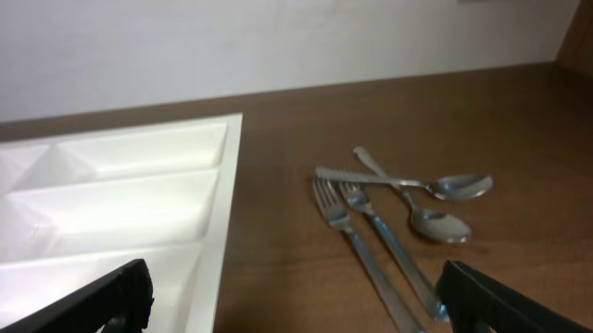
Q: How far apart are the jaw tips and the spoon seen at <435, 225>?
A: approx. 232 mm
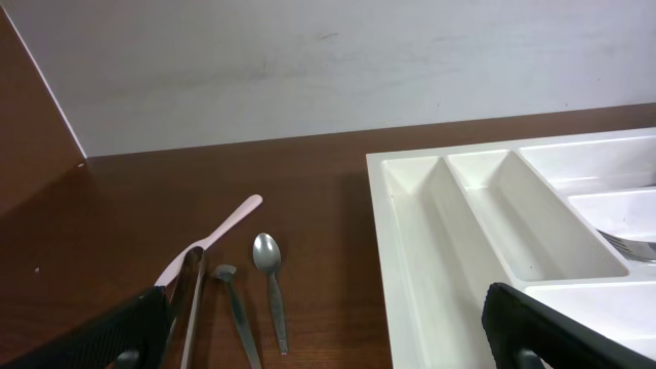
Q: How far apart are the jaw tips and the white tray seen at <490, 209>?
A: approx. 342 mm
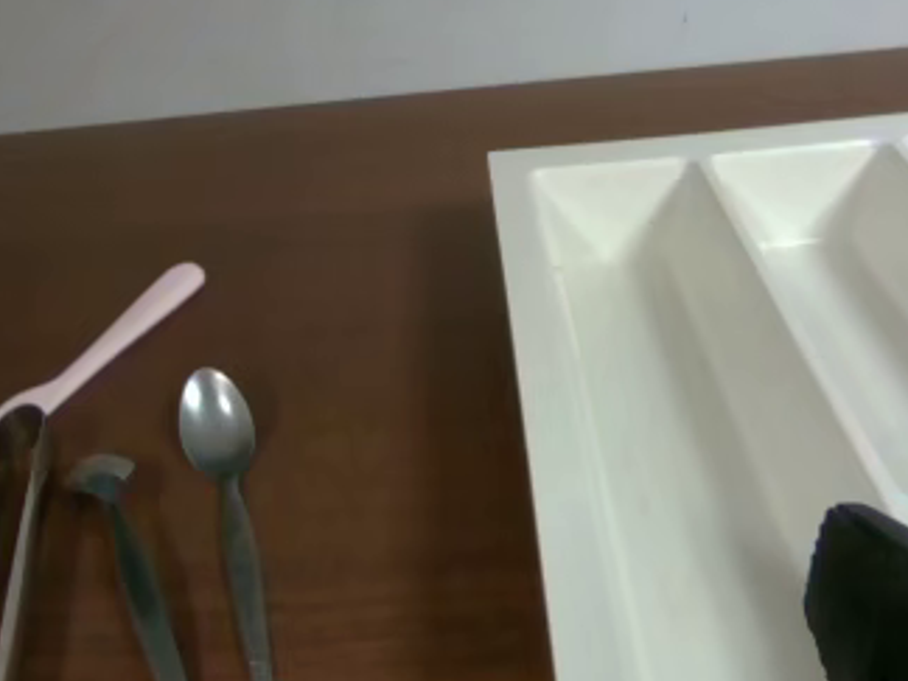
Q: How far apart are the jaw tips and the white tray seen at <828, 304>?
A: approx. 342 mm
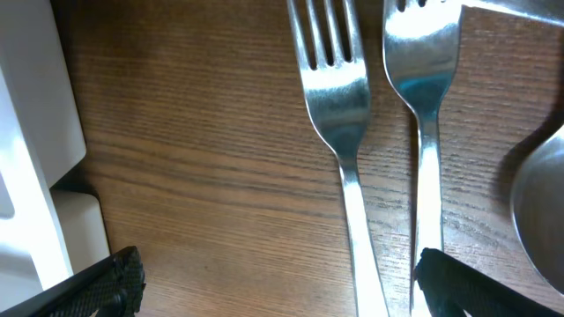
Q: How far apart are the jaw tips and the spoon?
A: approx. 104 mm
